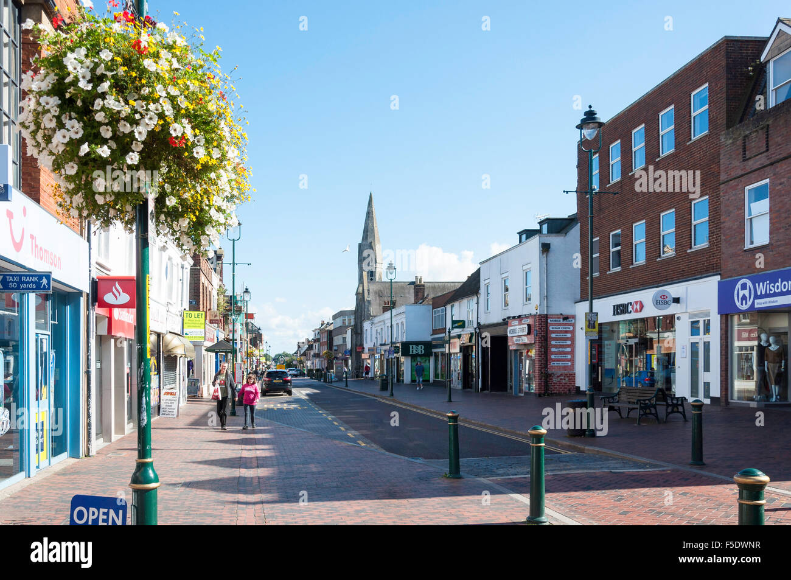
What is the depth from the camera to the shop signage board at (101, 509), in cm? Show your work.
Edges: (70, 509), (127, 509)
Actual span across the view ≈ 38.8 cm
Apparent span = 127 - 70 = 57 px
Focal length ≈ 710 px
Distance = focal length · actual span / apparent span = 710 · 38.8 / 57 = 483.3 cm
